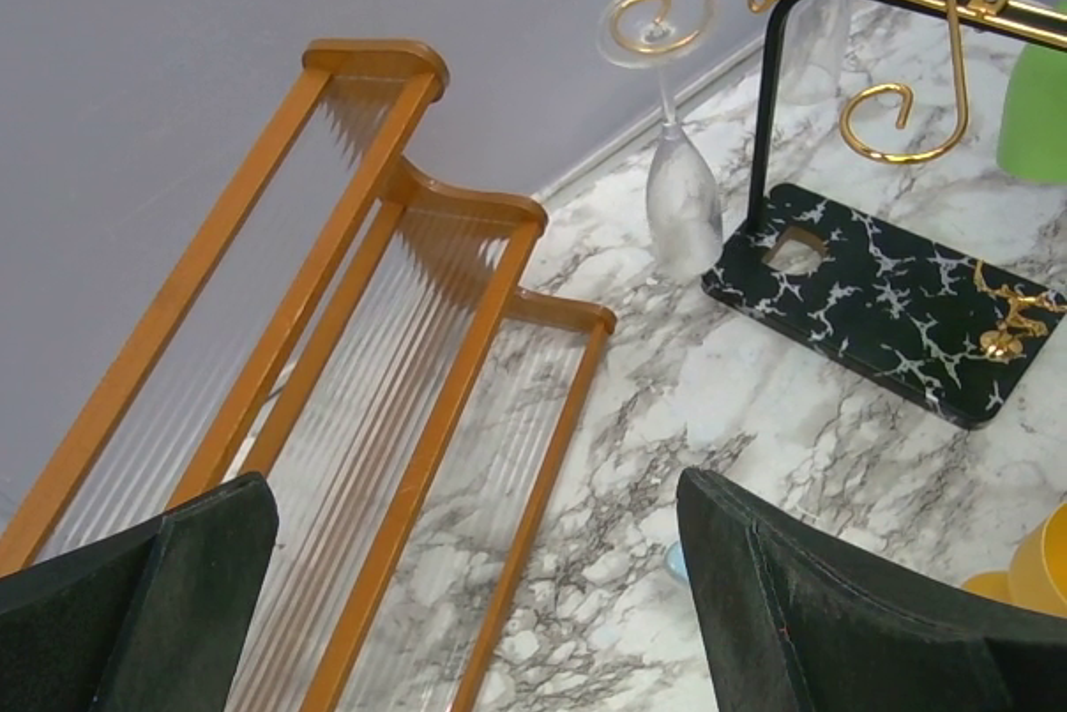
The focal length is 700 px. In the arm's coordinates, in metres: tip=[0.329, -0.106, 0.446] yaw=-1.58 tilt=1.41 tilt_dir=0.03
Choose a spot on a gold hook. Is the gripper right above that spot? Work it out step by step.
Gold hook: at (954, 41)
Spot straight below the gripper: (638, 709)
Error right in the picture ≈ 0.230 m
Error up in the picture ≈ 0.307 m
Picture right, in the arm's axes = (cos(yaw), sin(yaw)) = (cos(-1.58), sin(-1.58)) = (-0.009, -1.000)
Picture up, in the arm's axes = (-sin(yaw), cos(yaw)) = (1.000, -0.009)
Move = error right × picture right + error up × picture up = 0.230 × (-0.009, -1.000) + 0.307 × (1.000, -0.009) = (0.305, -0.233) m
New position = tip + move = (0.329, -0.106) + (0.305, -0.233) = (0.634, -0.339) m
Distance to move = √(0.305² + (-0.233)²) = 0.384 m
Lined up (within 0.02 m)? 0.384 ≥ 0.02, so no
